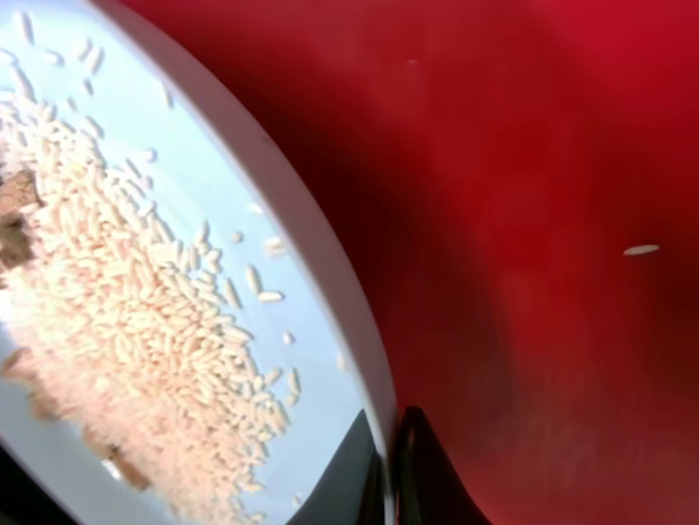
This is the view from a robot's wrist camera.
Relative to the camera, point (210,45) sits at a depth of 11.6cm.
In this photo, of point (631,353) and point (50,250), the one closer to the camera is point (631,353).
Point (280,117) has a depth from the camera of 11.7cm.
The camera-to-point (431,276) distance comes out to 12.1cm.
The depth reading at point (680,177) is 9.2cm.
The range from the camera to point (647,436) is 12.1cm.
